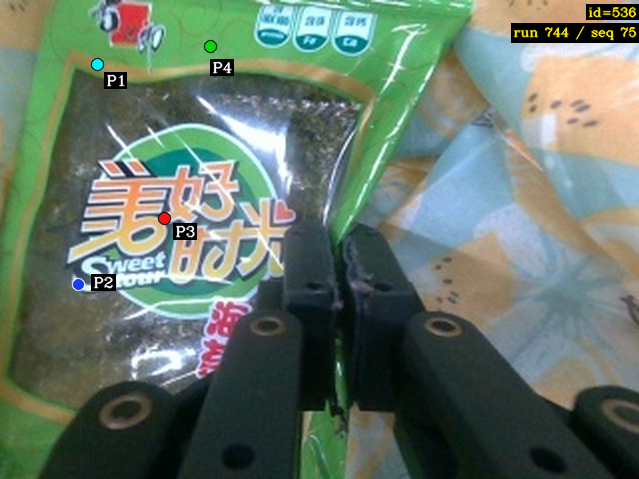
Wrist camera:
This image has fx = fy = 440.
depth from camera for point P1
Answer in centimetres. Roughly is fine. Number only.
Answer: 10
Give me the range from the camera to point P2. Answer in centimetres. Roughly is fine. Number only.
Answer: 9
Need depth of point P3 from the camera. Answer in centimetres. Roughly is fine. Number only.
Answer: 9
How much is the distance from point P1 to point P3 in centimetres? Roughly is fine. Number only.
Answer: 4
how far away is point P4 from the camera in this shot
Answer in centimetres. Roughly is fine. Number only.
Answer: 10
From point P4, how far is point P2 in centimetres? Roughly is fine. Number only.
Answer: 6
